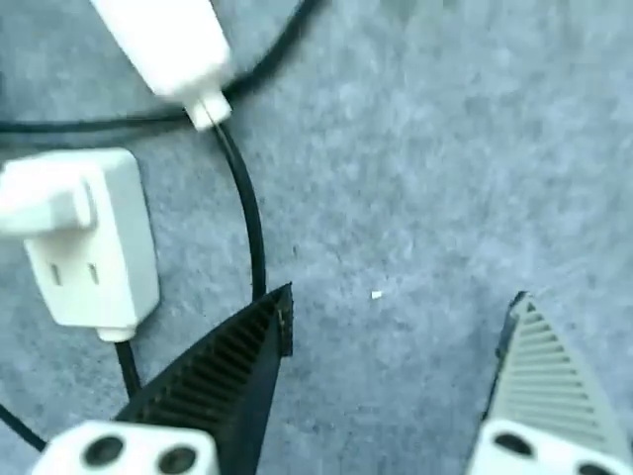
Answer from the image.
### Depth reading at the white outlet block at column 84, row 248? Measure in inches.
About 4.7 inches

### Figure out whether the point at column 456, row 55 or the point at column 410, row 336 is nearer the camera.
The point at column 456, row 55

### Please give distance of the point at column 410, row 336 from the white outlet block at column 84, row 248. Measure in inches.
About 3.8 inches

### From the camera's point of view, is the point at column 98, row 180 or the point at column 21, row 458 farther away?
The point at column 21, row 458

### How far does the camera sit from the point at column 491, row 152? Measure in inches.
About 4.6 inches

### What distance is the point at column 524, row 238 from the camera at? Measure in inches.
About 4.8 inches

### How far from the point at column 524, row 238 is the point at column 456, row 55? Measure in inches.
About 2.0 inches

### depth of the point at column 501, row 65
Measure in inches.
About 4.3 inches

